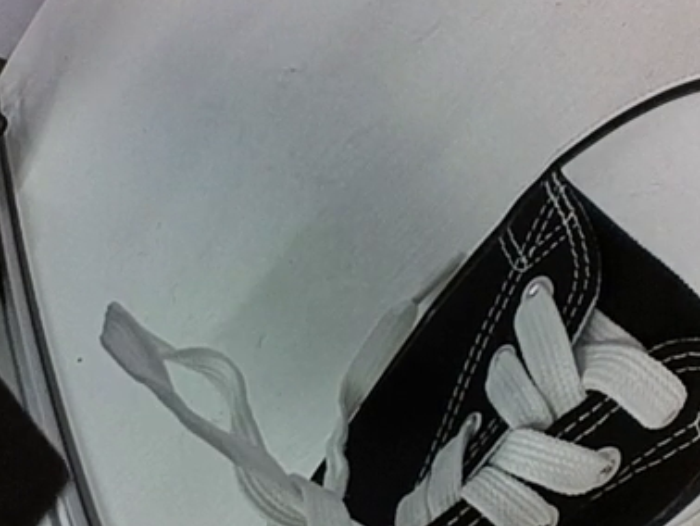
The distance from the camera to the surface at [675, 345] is 4.4 in.
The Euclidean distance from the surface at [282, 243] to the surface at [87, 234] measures 6.1 in.
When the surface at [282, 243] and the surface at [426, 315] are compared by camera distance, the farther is the surface at [282, 243].
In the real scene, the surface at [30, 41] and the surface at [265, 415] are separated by 17.3 in, point to point.
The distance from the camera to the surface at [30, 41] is 19.3 in.
